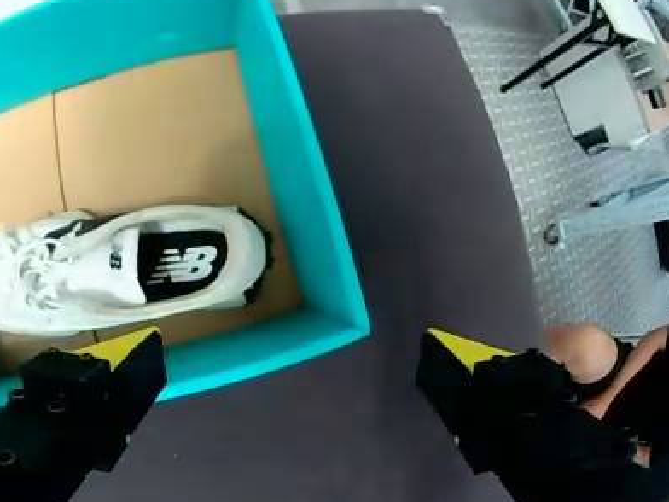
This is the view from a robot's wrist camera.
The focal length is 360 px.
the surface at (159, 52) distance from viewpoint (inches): 11.4
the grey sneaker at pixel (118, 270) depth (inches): 8.2
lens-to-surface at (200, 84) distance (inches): 12.6
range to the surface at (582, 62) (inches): 51.2
